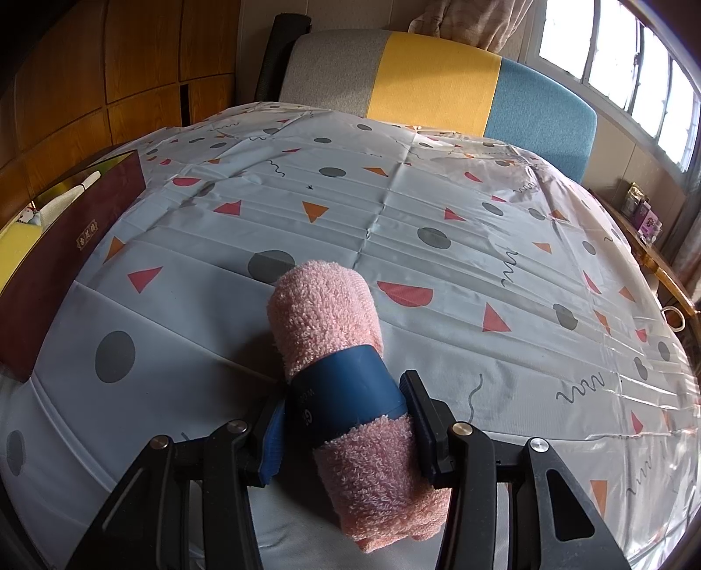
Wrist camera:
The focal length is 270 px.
Need to know if point (534,186) is further from the camera than point (121,303). Reply YES or NO.
Answer: YES.
Distance of the pale tablecloth at (438,211) from the lens?
Answer: Around 25 centimetres.
How far from point (534,186) is the pale tablecloth at (438,211)?
Answer: Around 28 centimetres.
Distance of point (305,218) from the lens?
Answer: Around 21 centimetres.
I need to know: is point (203,223) nearer the camera than point (201,181) is? Reply YES or NO.
Answer: YES.
Check whether the distance from the camera to point (484,144) is below 20 centimetres. Reply YES or NO.
Answer: NO.
Is it more than 7 centimetres from the camera to point (506,429)? Reply YES or NO.
Answer: YES.
